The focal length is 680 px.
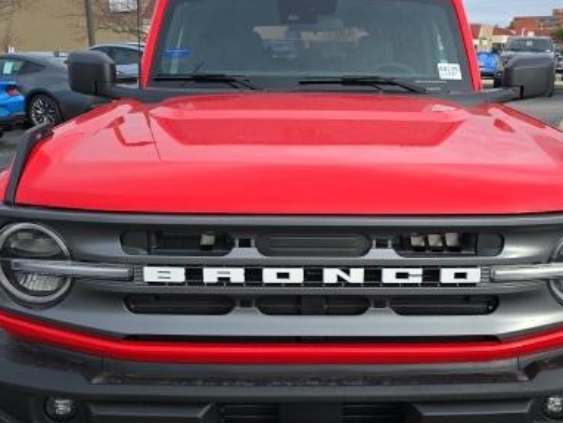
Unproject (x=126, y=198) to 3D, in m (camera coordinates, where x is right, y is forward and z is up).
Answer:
(-0.42, 1.84, 0.04)

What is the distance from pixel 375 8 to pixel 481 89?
67 cm

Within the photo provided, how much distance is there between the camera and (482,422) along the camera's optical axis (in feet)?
5.92

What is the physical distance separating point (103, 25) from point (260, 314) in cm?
3780

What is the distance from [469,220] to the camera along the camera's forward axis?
5.83 ft

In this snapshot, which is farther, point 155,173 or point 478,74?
point 478,74

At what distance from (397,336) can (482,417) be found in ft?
1.04

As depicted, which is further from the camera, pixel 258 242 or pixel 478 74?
pixel 478 74

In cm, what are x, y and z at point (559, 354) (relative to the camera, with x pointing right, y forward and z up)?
(79, 190, -41)

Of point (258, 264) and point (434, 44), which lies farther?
point (434, 44)

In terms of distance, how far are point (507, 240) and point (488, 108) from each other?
4.04 ft

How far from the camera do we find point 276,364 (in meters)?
1.83

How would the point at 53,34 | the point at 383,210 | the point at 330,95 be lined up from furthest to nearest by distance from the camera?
1. the point at 53,34
2. the point at 330,95
3. the point at 383,210

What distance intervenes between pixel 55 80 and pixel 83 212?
11208 mm

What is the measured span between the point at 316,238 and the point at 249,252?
0.18 m

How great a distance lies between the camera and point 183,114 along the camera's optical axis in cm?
257

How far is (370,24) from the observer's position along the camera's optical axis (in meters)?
3.35

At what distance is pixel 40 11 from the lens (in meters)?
51.3

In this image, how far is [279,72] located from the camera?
3.21 meters

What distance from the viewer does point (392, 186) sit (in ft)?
5.93

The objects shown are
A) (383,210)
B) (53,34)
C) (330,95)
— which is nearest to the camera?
(383,210)

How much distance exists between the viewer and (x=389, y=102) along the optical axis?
283cm

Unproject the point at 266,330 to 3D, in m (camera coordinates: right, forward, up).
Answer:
(-0.04, 1.81, -0.32)
